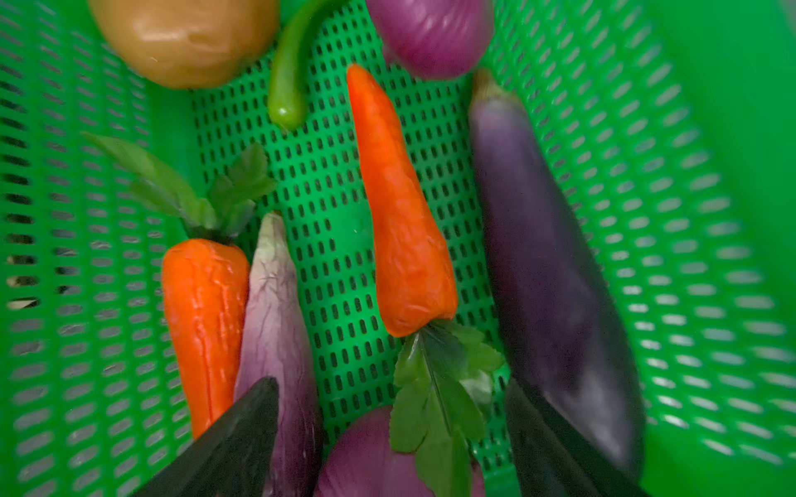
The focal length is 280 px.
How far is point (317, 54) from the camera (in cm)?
17.5
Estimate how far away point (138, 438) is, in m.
0.12
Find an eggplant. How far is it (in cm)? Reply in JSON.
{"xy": [562, 332], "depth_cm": 11.4}
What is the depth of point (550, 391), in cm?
11.4
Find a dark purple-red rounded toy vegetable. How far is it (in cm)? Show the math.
Pixel: (435, 35)
Endpoints: (382, 39), (491, 39)
Span in pixels = 491 - 382 = 109 px
Real span: about 5.5 cm
Distance from the camera = focal length * real span / span in pixels = 280 * 5.5 / 109 = 14.1 cm
